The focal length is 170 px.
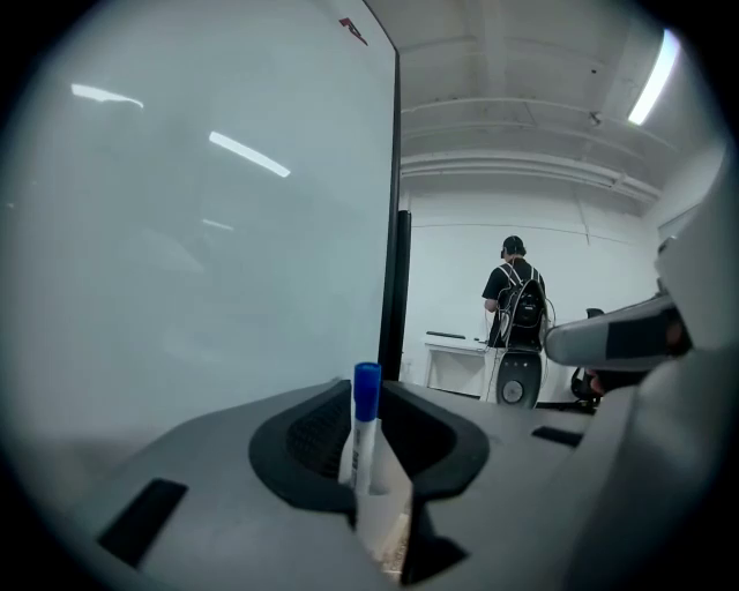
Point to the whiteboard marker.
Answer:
(360, 444)

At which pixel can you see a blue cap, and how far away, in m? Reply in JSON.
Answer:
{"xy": [365, 388], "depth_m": 0.103}

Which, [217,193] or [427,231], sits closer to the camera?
[217,193]

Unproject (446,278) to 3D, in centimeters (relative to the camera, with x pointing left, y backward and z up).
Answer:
(-100.0, -212.7, 22.3)

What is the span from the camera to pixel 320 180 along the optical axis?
0.332ft

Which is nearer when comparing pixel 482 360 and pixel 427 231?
pixel 482 360

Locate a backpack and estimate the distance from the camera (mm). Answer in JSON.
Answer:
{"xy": [519, 304], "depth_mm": 870}

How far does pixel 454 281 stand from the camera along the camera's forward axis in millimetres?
2080

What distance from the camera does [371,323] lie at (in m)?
0.170

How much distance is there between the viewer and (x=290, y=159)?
8.0 cm

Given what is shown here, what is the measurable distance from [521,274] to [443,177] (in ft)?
6.826

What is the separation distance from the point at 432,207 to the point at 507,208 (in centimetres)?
104.4

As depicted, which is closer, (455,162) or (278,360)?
(278,360)

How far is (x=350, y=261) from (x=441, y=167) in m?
2.462

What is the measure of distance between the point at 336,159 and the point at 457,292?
2252 millimetres

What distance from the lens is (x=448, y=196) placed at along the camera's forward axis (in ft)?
7.199

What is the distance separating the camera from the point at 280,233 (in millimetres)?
83

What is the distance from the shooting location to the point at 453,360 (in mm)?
1968

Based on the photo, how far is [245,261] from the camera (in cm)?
6.9

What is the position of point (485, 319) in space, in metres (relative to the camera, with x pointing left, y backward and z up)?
(-1.415, -1.872, -0.280)
